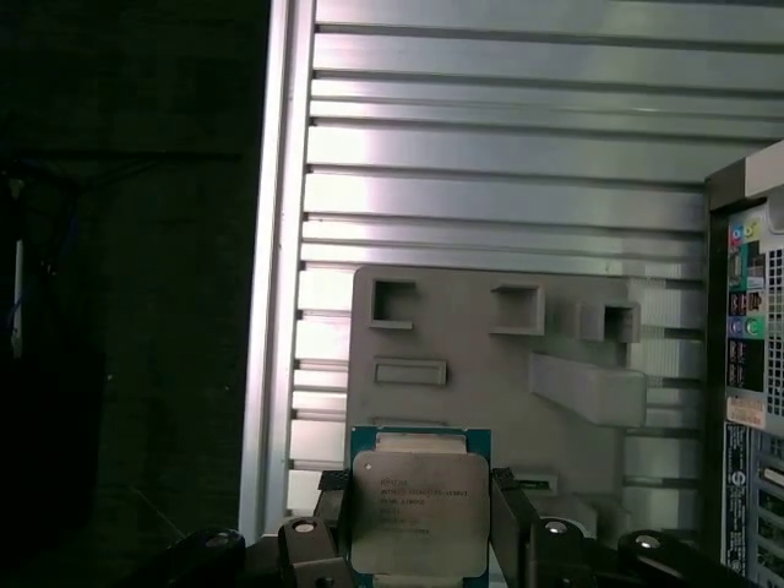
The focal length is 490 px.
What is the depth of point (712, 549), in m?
0.368
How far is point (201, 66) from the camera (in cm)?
124.7
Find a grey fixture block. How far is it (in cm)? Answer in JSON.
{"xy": [605, 395], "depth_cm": 24.2}
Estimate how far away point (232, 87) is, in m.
1.242
